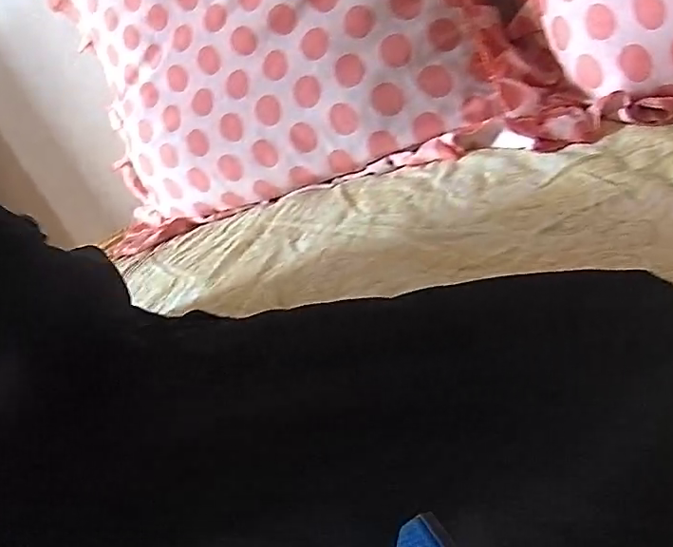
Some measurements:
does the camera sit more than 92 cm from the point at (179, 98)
No
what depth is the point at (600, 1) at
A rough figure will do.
About 39 cm
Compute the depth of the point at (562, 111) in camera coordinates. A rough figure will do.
About 43 cm
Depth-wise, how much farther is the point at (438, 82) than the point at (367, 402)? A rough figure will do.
About 25 cm
